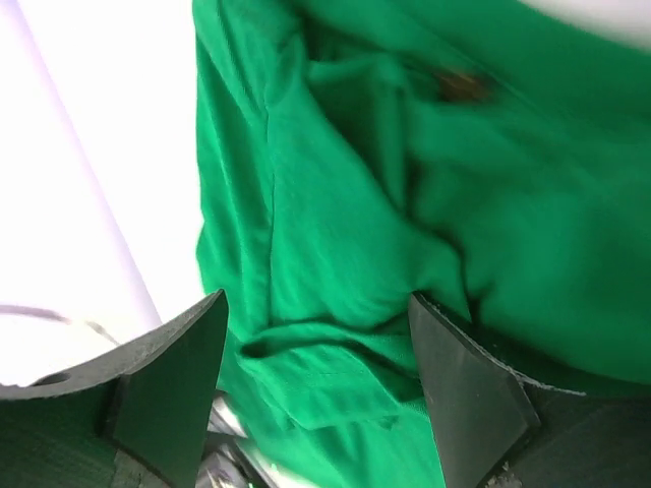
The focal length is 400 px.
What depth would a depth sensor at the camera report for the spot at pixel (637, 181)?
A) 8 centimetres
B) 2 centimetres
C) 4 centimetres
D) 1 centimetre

A

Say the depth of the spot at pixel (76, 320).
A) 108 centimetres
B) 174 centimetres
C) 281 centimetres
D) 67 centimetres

D

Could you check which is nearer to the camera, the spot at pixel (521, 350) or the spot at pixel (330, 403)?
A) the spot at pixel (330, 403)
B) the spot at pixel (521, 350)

B

